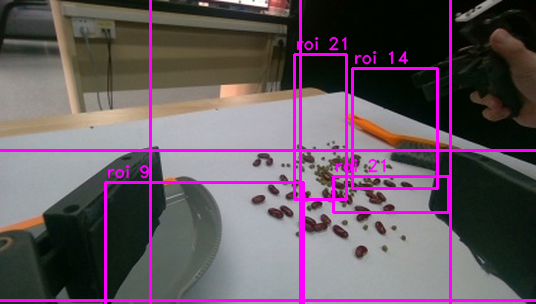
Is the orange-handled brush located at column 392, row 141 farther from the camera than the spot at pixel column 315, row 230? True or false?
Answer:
True
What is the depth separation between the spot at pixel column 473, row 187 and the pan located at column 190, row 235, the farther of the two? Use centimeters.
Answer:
15.5
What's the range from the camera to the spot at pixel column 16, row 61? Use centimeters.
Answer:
257.4
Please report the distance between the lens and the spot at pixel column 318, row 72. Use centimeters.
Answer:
138.7
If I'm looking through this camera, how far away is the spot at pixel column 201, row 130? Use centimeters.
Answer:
41.5
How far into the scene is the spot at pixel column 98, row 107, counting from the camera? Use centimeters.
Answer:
146.0
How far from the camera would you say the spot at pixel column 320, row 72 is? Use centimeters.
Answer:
138.0
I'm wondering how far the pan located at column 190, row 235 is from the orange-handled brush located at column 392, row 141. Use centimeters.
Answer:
38.0
